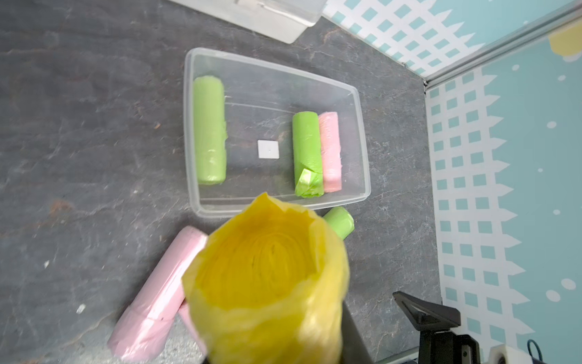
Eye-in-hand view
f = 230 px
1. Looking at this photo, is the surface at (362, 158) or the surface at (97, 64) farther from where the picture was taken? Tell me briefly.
The surface at (362, 158).
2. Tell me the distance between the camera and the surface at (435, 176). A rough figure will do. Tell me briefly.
Somewhere near 77 cm.
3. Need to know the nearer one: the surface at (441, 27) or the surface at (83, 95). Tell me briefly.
The surface at (83, 95) is nearer.
